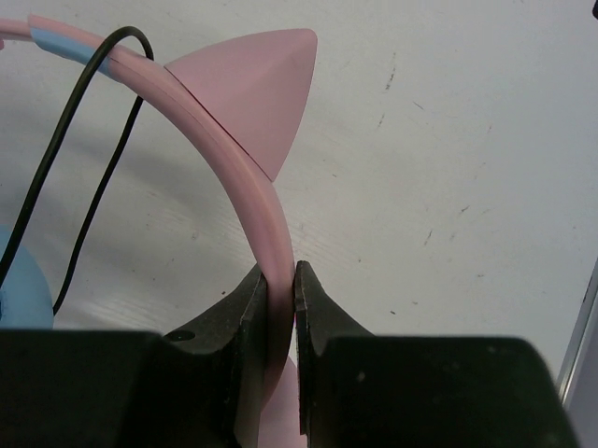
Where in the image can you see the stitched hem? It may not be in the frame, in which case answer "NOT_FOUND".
NOT_FOUND
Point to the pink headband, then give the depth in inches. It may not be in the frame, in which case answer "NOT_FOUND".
238,168, 4.2 inches
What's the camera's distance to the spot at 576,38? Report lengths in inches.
14.2 inches
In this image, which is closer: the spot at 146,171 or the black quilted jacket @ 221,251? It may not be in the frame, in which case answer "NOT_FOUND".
NOT_FOUND
